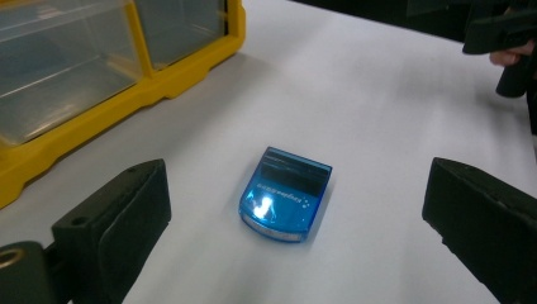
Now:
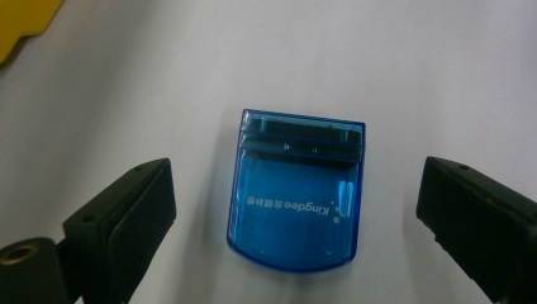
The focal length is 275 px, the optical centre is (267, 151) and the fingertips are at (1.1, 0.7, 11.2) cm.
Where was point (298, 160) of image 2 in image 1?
[290, 176]
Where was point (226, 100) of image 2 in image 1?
[259, 148]
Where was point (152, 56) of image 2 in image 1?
[225, 120]
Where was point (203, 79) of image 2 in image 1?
[249, 136]
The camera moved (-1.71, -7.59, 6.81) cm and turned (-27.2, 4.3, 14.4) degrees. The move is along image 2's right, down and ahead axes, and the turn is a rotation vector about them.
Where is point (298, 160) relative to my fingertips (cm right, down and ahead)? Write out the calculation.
In image 1: (290, 176)
Lens distortion: small
With the camera's turn undone = (290, 176) rotated by (27.2, -4.3, -14.4) degrees = (259, 37)
Shift in y = 37 - 160 = -123 px
Pixels from centre = 37 - 151 = -114 px
Depth = (focal length * move down - pixels from centre * move ahead) / shift = (275 * (-7.59) - (-114) * 6.81) / (-123) = (-2087.25 - (-776.34)) / (-123) = -1310.91 / (-123) = 10.7 cm
Right of the camera = (x - centre x) * depth / focal length = (298 - 267) * 10.7 / 275 = 1.2 cm
Down from the camera = (y - centre y) * depth / focal length = (160 - 151) * 10.7 / 275 = 0.4 cm
Offset = (right, down, depth) - fingertips = (1.2, 0.4, 10.7) - (1.1, 0.7, 11.2) = (0.1, -0.3, -0.5) cm
Would closing now pinch that exact spot? yes
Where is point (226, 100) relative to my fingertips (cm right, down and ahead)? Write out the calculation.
In image 1: (259, 148)
Lens distortion: small
With the camera's turn undone = (259, 148) rotated by (27.2, -4.3, -14.4) degrees = (217, 12)
Shift in y = 12 - 100 = -88 px
Pixels from centre = 12 - 151 = -139 px
Depth = (focal length * move down - pixels from centre * move ahead) / shift = (275 * (-7.59) - (-139) * 6.81) / (-88) = (-2087.25 - (-946.59)) / (-88) = -1140.66 / (-88) = 13.0 cm
Right of the camera = (x - centre x) * depth / focal length = (226 - 267) * 13.0 / 275 = -1.9 cm
Down from the camera = (y - centre y) * depth / focal length = (100 - 151) * 13.0 / 275 = -2.4 cm
Offset = (right, down, depth) - fingertips = (-1.9, -2.4, 13.0) - (1.1, 0.7, 11.2) = (-3.0, -3.1, 1.8) cm
Would closing now pinch that exact spot? no
